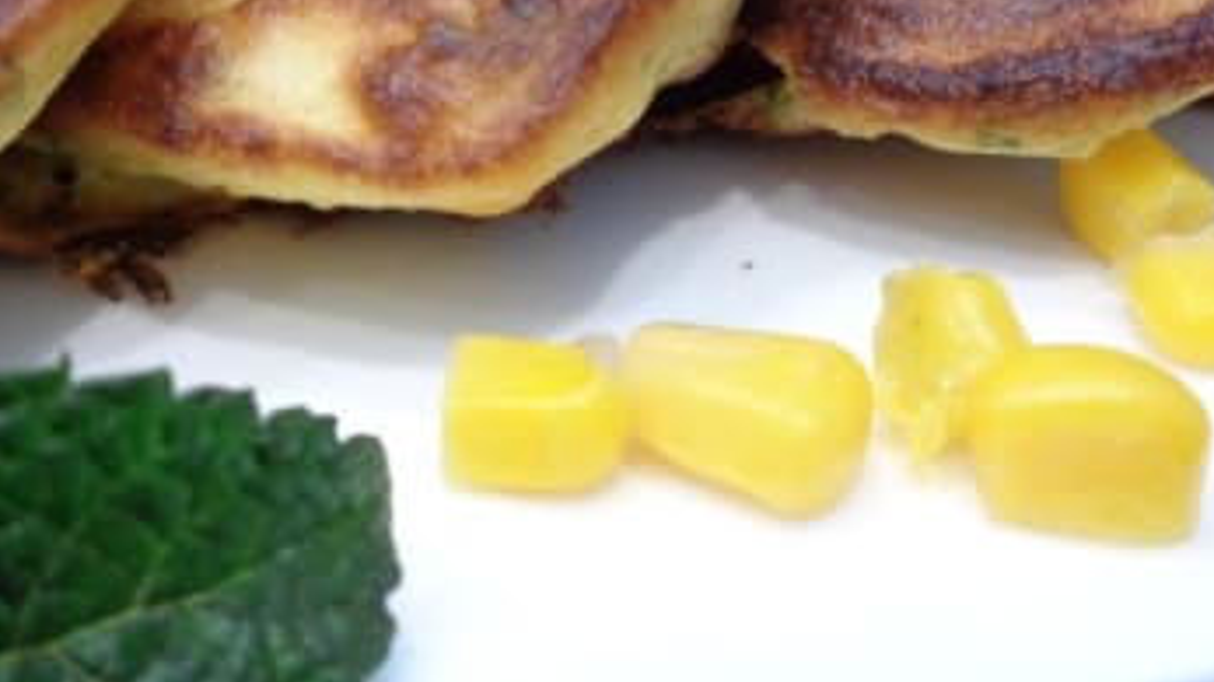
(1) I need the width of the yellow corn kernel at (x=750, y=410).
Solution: 0.7 cm
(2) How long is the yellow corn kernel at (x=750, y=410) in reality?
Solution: 1.1 cm
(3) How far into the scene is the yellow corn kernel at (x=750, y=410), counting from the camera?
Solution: 13.4 cm
